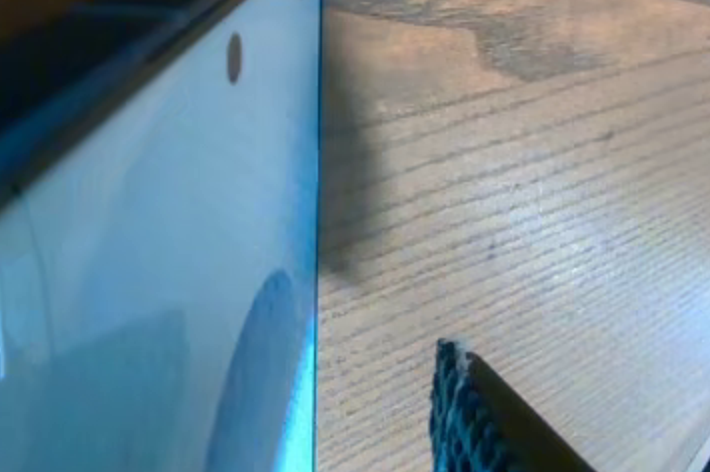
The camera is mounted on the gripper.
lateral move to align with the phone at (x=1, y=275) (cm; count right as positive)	-3
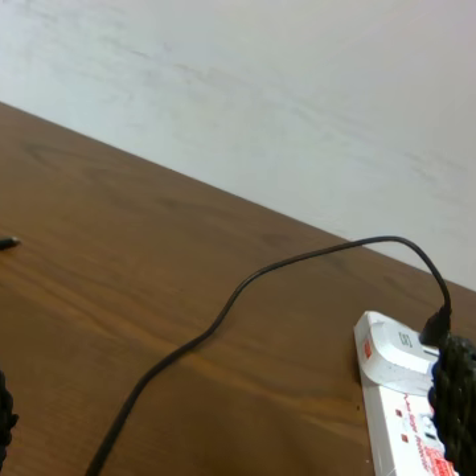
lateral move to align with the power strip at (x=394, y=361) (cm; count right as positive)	14
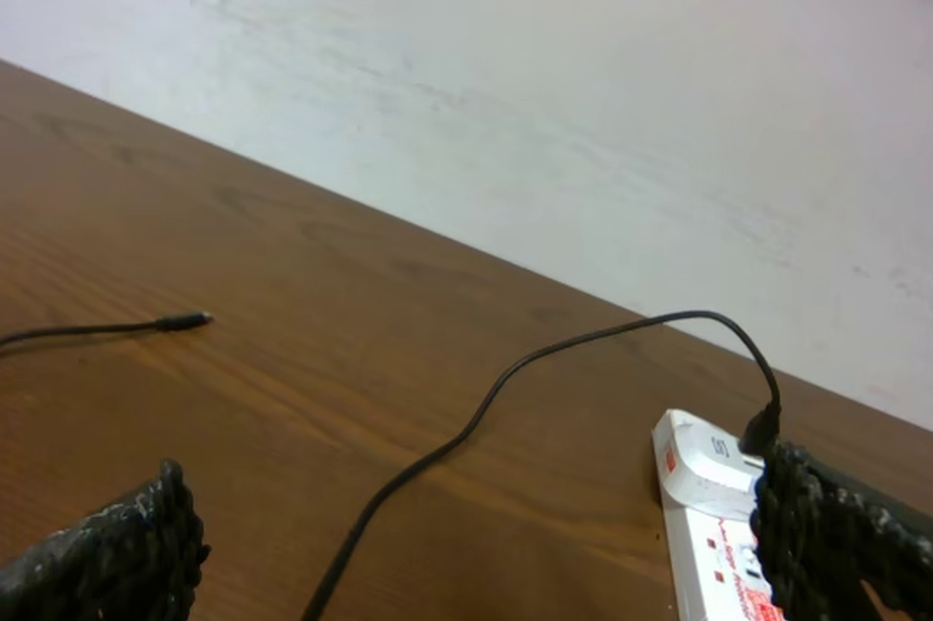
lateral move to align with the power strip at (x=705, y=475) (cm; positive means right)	14
